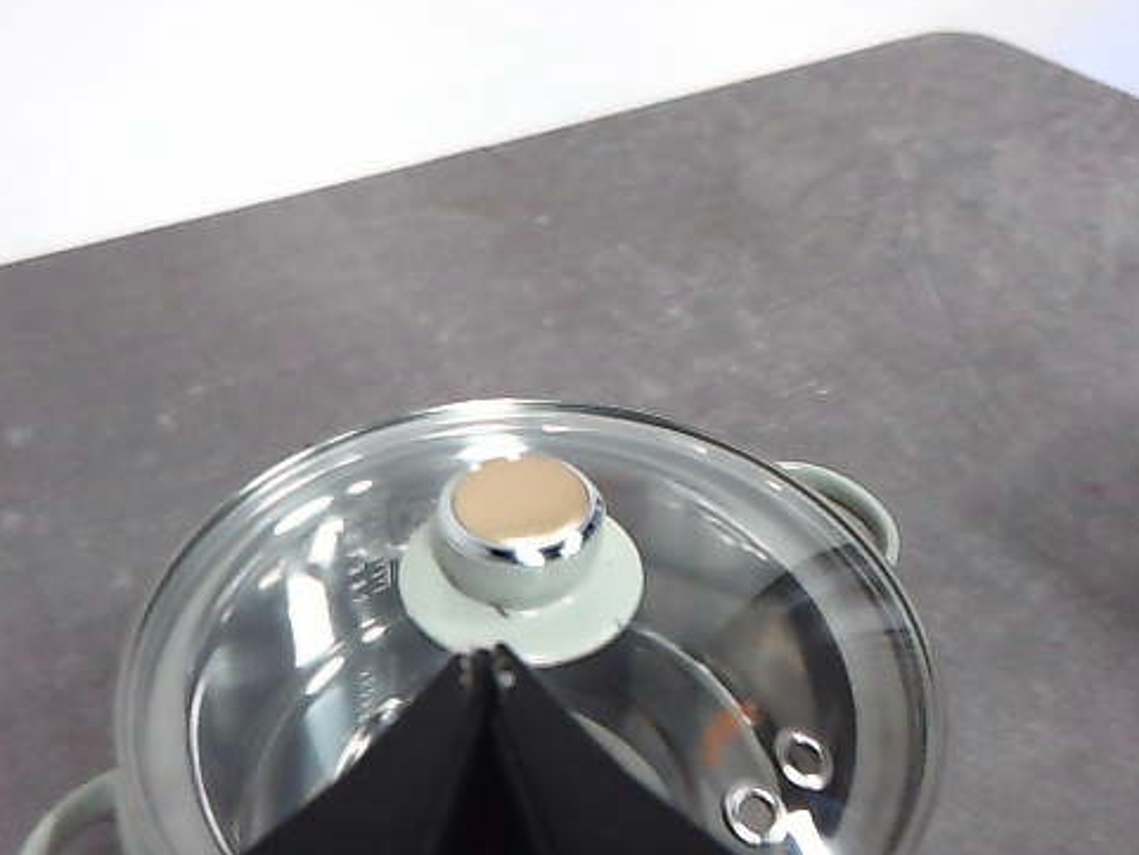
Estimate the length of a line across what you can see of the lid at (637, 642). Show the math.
True size ≈ 24.7 cm
Edges: (131, 641), (922, 643)
Apparent size = √((922 - 131)² + (643 - 641)²) = 791 px
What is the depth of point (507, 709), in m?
0.110
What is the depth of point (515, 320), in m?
0.695
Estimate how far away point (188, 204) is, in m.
0.800
